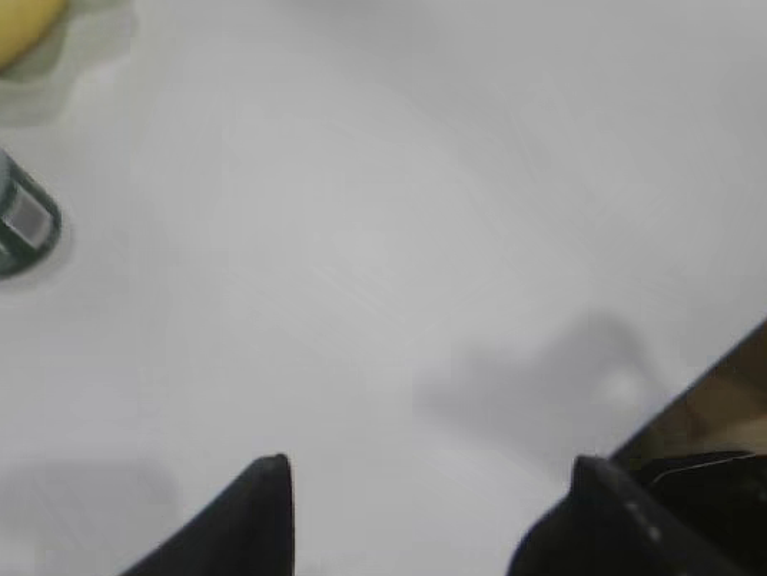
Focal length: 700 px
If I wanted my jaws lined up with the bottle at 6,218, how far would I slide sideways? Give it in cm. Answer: 20.1 cm to the left, approximately.
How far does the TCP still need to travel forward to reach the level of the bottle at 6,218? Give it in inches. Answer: Estimated 9.3 in.
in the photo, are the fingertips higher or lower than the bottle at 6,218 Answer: In the photo, the fingertips appear lower than the bottle at 6,218.
